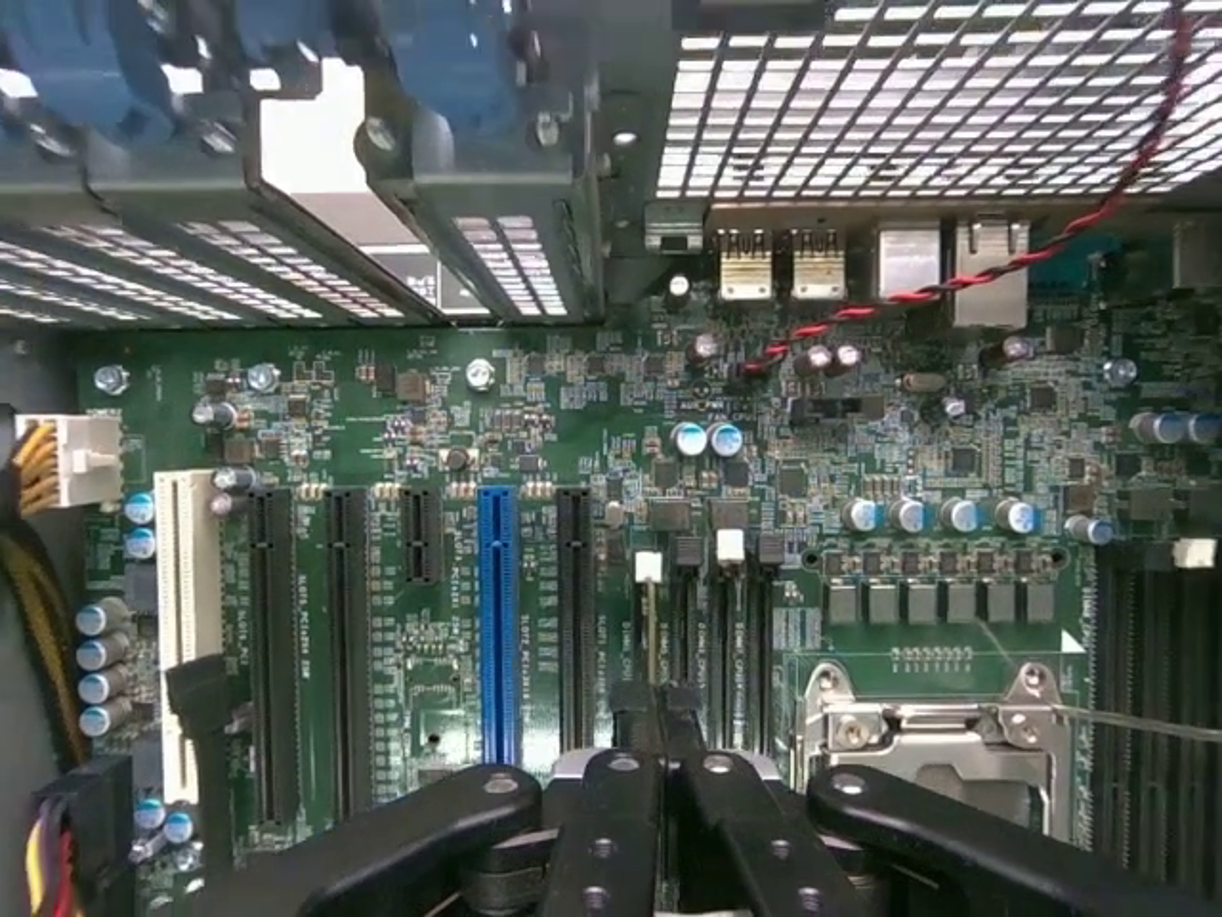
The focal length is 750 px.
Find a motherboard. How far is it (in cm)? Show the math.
Location: (430, 535)
Endpoints: (123, 611), (1095, 553)
Apparent size = √((1095 − 123)² + (611 − 553)²) = 974 px
Physical size ≈ 26.4 cm
Distance from the camera = focal length × physical size / apparent size = 750 × 26.4 / 974 = 20.3 cm
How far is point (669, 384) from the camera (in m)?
0.20
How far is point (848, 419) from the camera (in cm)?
20.1
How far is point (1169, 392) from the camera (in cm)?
20.0
